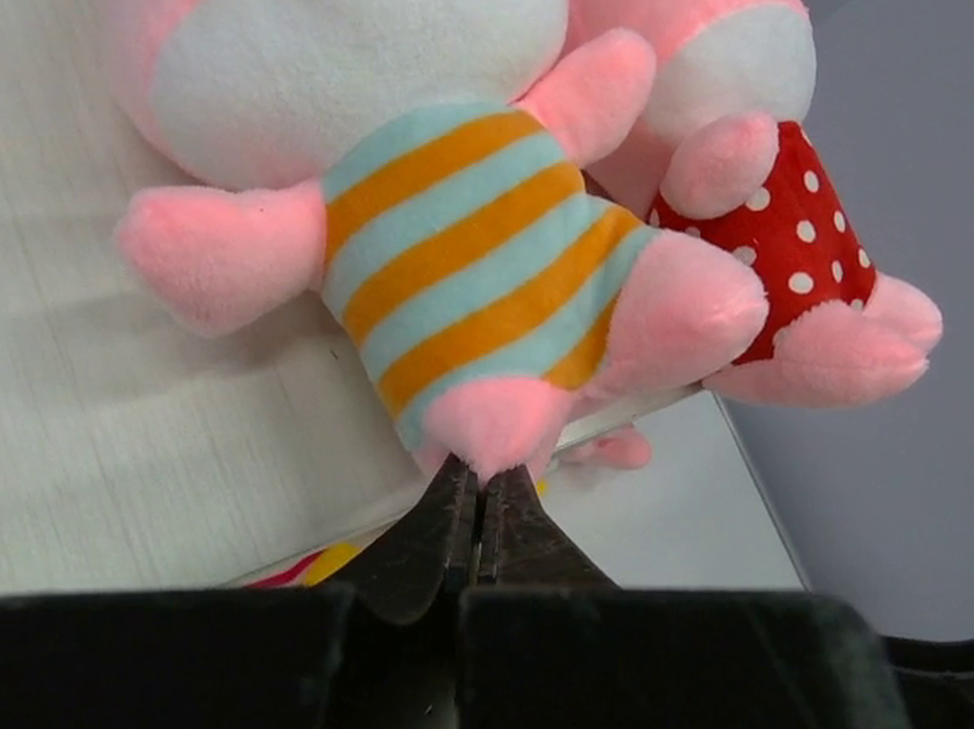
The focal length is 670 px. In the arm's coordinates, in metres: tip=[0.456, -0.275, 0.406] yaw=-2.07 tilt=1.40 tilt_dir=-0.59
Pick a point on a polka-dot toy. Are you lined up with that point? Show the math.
Polka-dot toy: pixel (791, 231)
Where the gripper would land if lowered straight down: (488, 462)
Gap right in the picture ≈ 0.096 m
Gap up in the picture ≈ 0.091 m
Picture right, in the arm's axes = (cos(yaw), sin(yaw)) = (cos(-2.07), sin(-2.07)) = (-0.479, -0.878)
Picture up, in the arm's axes = (-sin(yaw), cos(yaw)) = (0.878, -0.479)
Move = gap right × picture right + gap up × picture up = 0.096 × (-0.479, -0.878) + 0.091 × (0.878, -0.479) = (0.034, -0.128) m
Goal = tip + move = (0.456, -0.275) + (0.034, -0.128) = (0.490, -0.403) m
Length of the move = √(0.034² + (-0.128)²) = 0.132 m
Lined up (within 0.02 m)? 0.132 ≥ 0.02, so no
